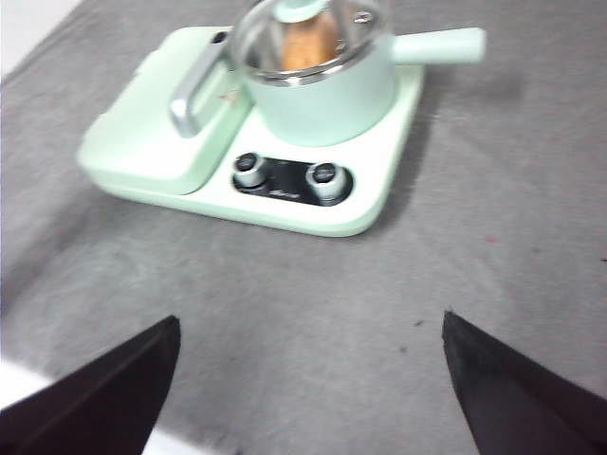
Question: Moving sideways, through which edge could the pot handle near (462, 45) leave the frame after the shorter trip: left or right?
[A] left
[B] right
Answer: [B] right

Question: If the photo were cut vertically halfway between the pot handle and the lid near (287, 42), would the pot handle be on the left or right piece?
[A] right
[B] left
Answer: [A] right

